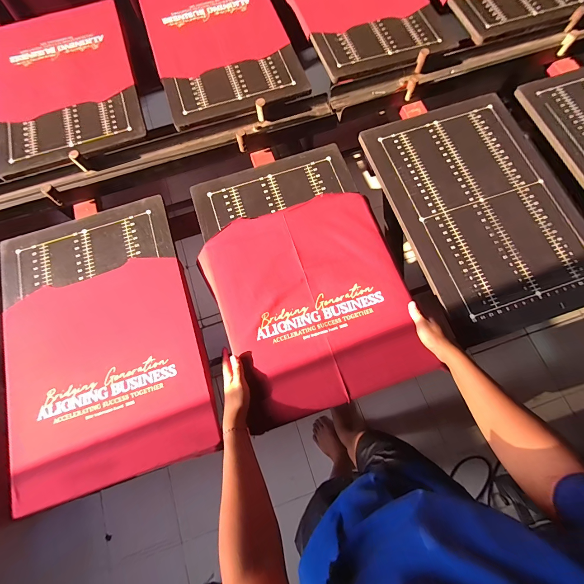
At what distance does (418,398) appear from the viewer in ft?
4.813

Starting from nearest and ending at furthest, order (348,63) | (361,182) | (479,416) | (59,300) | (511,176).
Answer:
(479,416) → (59,300) → (511,176) → (348,63) → (361,182)

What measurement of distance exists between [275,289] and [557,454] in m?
0.526

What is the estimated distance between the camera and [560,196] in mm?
725

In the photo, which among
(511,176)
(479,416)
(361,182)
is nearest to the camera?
(479,416)

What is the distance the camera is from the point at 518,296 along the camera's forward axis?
658 millimetres

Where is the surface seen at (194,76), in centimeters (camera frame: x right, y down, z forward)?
(-29.9, -65.9, 89.0)

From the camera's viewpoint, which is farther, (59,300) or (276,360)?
(59,300)

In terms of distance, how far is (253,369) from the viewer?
604 mm

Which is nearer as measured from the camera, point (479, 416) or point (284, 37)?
point (479, 416)

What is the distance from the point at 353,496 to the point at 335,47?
119.2 centimetres

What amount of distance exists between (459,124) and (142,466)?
3.670 feet

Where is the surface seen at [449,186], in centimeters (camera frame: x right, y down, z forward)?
(39.9, -26.8, 74.1)

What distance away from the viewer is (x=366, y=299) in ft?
2.120

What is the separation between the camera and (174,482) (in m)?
1.393

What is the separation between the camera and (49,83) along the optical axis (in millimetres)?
894

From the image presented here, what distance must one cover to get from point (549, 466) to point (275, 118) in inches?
36.18

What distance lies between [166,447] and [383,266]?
588 millimetres

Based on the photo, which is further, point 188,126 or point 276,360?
point 188,126

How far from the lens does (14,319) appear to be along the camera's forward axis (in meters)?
0.668

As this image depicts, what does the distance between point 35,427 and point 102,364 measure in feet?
0.559

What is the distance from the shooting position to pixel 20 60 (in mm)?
932

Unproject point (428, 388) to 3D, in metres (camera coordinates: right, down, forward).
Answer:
(0.670, 0.471, 1.430)
